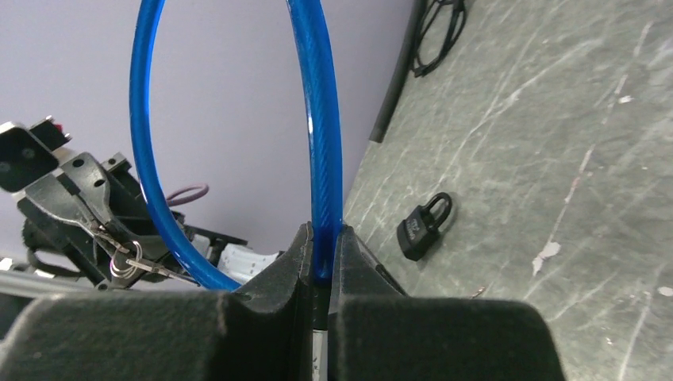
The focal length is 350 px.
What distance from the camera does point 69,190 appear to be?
249 mm

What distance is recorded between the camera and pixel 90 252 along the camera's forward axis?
0.246 meters

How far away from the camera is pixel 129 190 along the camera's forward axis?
0.283 meters

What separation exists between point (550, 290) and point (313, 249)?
0.787 ft

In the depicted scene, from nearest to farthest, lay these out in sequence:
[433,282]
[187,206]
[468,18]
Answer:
[433,282]
[468,18]
[187,206]

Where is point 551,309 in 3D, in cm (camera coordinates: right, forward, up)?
(15.9, 26.1, -9.2)

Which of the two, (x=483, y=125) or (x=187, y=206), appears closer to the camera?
(x=483, y=125)

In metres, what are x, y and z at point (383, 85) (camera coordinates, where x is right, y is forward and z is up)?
(0.091, 0.760, 0.229)

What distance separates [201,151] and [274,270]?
668 mm

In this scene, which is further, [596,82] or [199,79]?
[199,79]

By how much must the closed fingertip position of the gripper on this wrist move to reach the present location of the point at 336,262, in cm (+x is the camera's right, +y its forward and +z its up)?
(0.4, -4.9, -0.3)

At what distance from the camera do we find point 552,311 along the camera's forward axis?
0.850 feet

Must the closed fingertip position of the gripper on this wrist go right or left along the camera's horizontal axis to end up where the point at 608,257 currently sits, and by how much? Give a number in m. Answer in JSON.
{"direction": "right", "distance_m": 0.189}

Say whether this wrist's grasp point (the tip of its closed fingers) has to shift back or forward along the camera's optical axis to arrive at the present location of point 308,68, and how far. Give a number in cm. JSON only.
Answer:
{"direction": "back", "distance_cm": 2.7}

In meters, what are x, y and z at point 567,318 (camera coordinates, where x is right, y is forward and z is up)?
(0.163, 0.248, -0.094)

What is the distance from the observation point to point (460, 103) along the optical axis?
0.465 metres

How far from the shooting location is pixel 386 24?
73.5 cm

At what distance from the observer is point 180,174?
0.698m

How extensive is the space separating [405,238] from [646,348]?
10.00 inches

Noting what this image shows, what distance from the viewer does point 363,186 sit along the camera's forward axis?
27.52 inches

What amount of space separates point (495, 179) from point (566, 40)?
148 millimetres

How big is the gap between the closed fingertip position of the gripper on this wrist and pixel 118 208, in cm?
20.0

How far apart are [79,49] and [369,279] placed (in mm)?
767

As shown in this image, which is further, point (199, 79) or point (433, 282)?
point (199, 79)

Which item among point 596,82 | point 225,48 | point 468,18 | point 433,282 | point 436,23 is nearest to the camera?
point 596,82

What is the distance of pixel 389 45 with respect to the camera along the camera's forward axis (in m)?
0.745

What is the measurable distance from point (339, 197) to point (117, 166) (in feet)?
0.789
